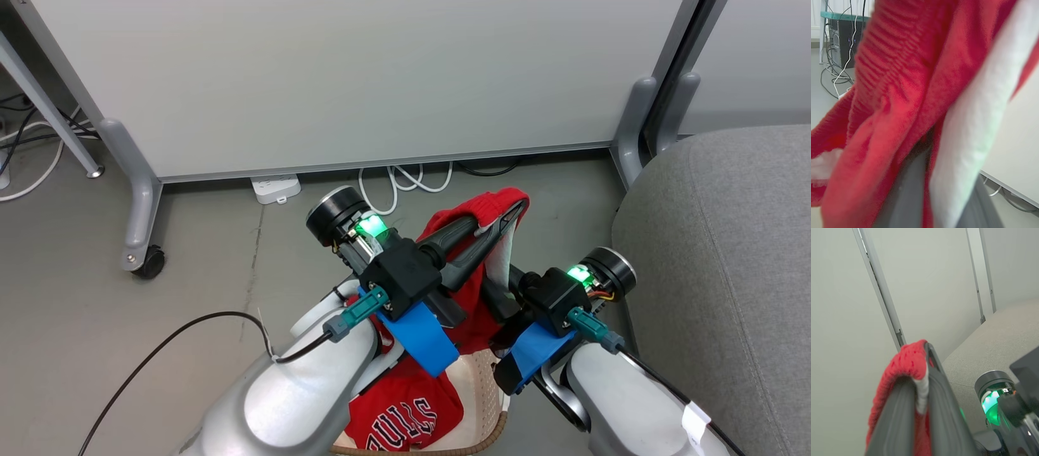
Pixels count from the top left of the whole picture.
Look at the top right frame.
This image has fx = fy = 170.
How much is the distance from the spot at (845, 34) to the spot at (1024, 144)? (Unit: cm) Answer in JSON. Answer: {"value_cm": 160.5}
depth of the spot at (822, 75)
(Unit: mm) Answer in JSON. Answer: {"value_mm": 1495}
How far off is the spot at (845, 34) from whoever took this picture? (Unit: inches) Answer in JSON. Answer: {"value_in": 58.1}
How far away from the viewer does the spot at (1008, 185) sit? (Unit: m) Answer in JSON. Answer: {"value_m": 0.626}
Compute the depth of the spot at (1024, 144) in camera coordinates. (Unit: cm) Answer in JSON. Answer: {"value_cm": 54.1}
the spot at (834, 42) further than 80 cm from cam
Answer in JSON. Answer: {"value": true}
